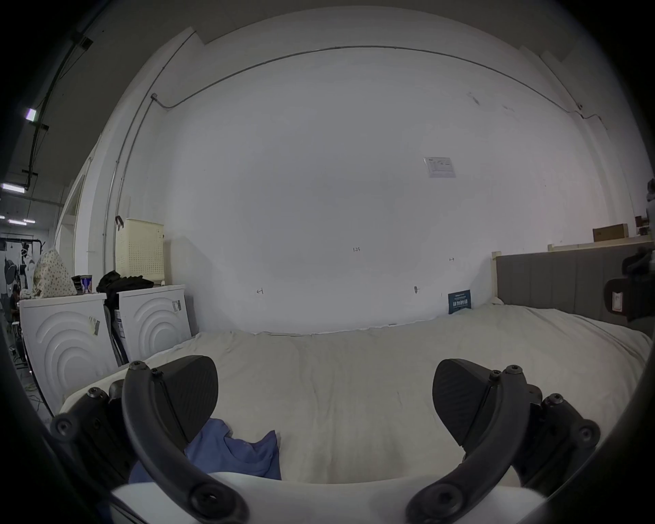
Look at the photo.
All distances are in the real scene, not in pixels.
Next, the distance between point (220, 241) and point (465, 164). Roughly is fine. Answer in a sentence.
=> The distance is about 1.87 metres.
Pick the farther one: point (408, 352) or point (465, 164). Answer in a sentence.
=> It would be point (465, 164).
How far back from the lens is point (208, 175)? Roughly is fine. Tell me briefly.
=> Maybe 1.28 metres.
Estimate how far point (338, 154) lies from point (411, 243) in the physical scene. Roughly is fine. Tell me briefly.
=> Just about 0.75 metres.
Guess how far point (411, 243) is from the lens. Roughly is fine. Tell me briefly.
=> 1.11 metres from the camera.
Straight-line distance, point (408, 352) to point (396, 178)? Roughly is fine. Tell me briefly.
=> Estimated: 1.02 metres.
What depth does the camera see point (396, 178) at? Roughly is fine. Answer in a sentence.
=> Its depth is about 1.13 metres.
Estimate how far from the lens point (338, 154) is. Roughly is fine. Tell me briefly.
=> Depth: 1.17 metres.
